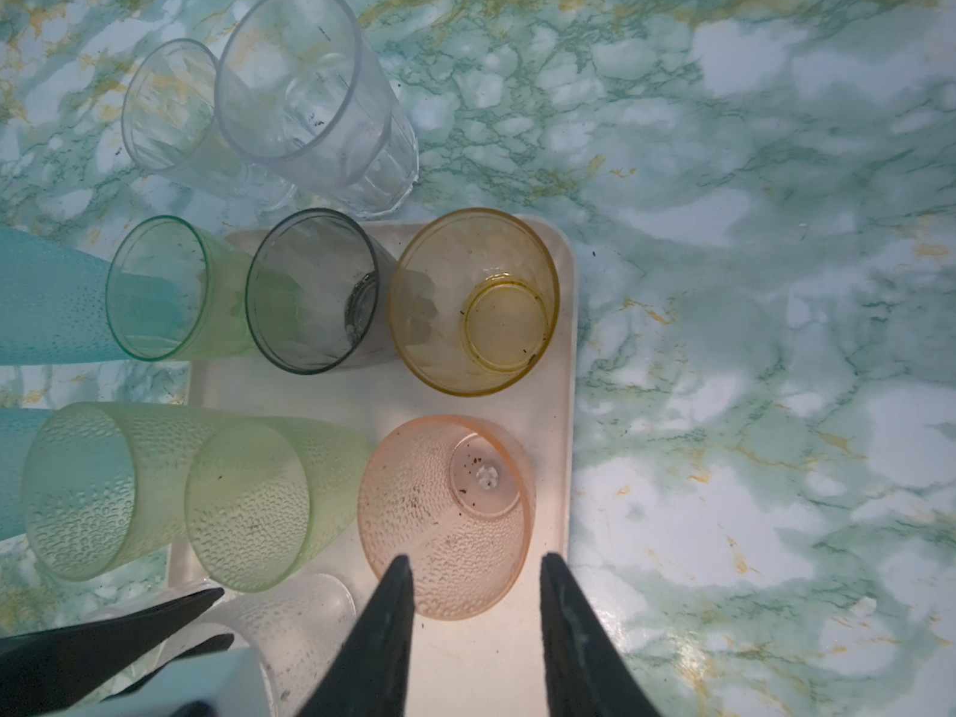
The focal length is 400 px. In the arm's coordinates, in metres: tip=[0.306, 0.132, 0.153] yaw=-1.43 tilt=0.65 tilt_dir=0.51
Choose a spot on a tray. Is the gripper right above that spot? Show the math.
Tray: pixel (476, 660)
Going straight down, the gripper lands at: (534, 474)
Offset right in the picture ~ -0.036 m
Offset up in the picture ~ -0.098 m
Picture right, in the arm's axes = (cos(yaw), sin(yaw)) = (cos(-1.43), sin(-1.43)) = (0.140, -0.990)
Picture up, in the arm's axes = (-sin(yaw), cos(yaw)) = (0.990, 0.140)
Move = offset right * picture right + offset up * picture up = -0.036 * (0.140, -0.990) + (-0.098) * (0.990, 0.140) = (-0.102, 0.022) m
Target = tip + move = (0.306, 0.132) + (-0.102, 0.022) = (0.204, 0.154) m
Distance to move = sqrt((-0.102)**2 + 0.022**2) = 0.104 m
Lined up (within 0.02 m)? 0.104 >= 0.02, so no
